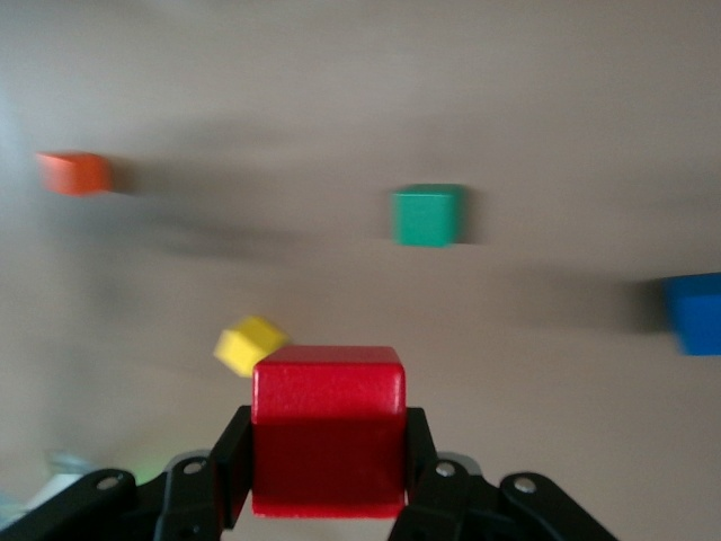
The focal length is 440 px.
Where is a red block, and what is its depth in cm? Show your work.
Position in the image: (328, 423)
Endpoints: (252, 432), (404, 432)
Apparent size = 404 - 252 = 152 px
Real size ~ 4.9 cm
Depth = focal length * real size / apparent size = 440 * 4.9 / 152 = 14.2 cm
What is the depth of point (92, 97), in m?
0.568
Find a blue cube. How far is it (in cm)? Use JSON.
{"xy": [693, 312], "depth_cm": 32.3}
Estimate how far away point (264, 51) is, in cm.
44.8
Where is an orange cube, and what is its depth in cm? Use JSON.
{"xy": [74, 171], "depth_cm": 56.5}
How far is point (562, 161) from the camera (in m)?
0.368
